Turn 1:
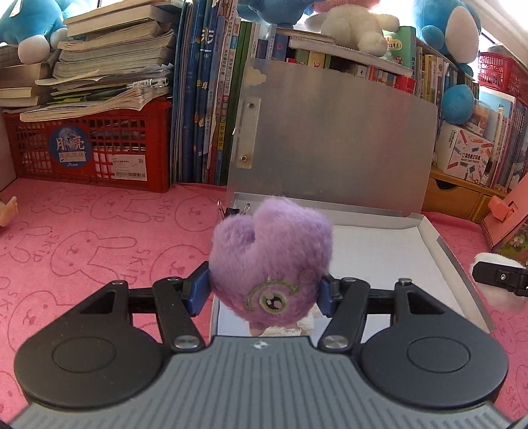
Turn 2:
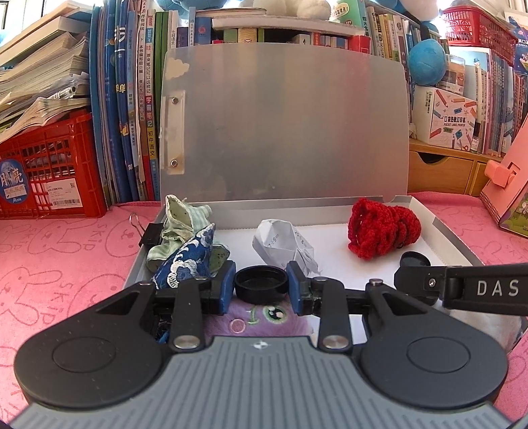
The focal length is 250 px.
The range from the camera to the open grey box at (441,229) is 22.6 centimetres.
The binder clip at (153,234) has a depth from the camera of 19.9 centimetres.
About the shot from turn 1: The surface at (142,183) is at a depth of 35.6 centimetres.
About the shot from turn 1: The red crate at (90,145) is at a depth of 31.7 centimetres.
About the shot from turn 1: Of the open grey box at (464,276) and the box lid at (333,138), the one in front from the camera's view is the open grey box.
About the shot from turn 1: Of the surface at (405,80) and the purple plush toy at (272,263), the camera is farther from the surface at (405,80).
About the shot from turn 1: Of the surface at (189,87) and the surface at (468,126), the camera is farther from the surface at (468,126).
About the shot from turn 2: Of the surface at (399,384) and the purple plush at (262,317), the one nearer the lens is the surface at (399,384).
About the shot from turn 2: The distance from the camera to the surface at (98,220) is 27.5 centimetres.
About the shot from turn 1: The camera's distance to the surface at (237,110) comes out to 32.0 centimetres.
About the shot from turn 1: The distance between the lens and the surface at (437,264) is 29.0 centimetres.
